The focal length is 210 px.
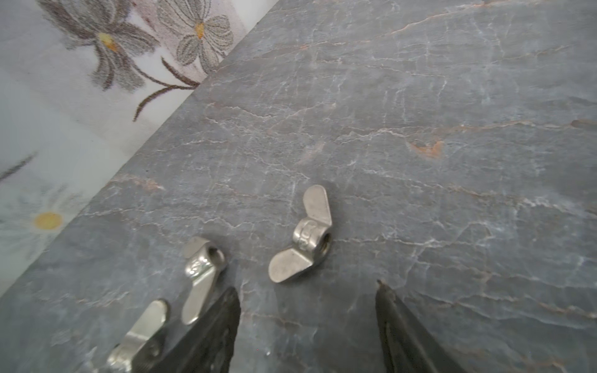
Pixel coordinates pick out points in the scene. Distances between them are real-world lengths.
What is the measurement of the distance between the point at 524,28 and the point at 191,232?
0.928 feet

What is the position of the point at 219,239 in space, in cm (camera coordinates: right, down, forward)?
(-6.0, 4.0, 14.7)

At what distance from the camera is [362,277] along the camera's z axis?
0.107m

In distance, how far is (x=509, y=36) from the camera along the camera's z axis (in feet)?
0.504

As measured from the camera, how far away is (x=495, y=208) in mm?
104

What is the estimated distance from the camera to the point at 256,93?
0.224m

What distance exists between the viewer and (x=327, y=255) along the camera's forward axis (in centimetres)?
11.8

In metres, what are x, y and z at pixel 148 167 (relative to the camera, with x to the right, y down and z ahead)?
(-0.167, -0.012, 0.223)

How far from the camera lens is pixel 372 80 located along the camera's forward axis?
177 mm

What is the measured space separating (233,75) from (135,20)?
0.123 meters

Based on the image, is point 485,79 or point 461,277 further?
point 485,79

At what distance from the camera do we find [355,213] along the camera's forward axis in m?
0.125

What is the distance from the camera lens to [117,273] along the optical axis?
0.163m

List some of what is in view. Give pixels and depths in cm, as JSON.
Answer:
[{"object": "table", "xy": [420, 129], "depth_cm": 13.9}]

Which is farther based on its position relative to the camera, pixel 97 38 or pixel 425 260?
pixel 97 38

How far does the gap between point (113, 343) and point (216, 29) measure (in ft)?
1.181

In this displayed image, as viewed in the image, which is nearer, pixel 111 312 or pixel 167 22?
pixel 111 312

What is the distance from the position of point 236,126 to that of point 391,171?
15.0 cm
